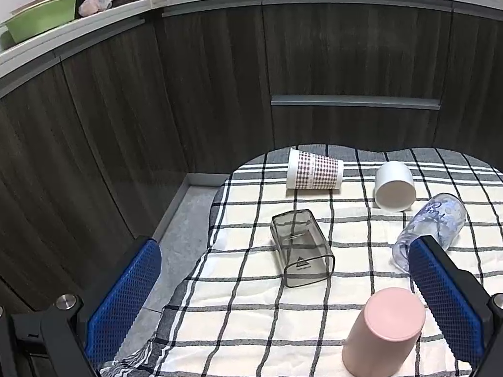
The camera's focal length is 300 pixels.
[request] How long is the patterned paper cup at pixel column 314, row 170, as best you can tell?
A. 52 millimeters
B. 16 millimeters
C. 29 millimeters
D. 94 millimeters
[reply] D
[request] How wide is the smoky square cup at pixel column 302, row 248, so I know how far to open the claw?
A. 35 millimeters
B. 65 millimeters
C. 19 millimeters
D. 10 millimeters
[reply] B
[request] depth from camera for the white cup at pixel column 395, row 186
A. 225 millimeters
B. 316 millimeters
C. 623 millimeters
D. 444 millimeters
[reply] D
[request] Need to know the nearer one: the pink cup at pixel column 383, row 333 or the checked cloth at pixel column 238, row 359.
A. the checked cloth
B. the pink cup
[reply] B
[request] Please compare the smoky square cup at pixel column 302, row 248 and the patterned paper cup at pixel column 314, row 170 and say which is nearer to the camera.
A. the smoky square cup
B. the patterned paper cup
[reply] A
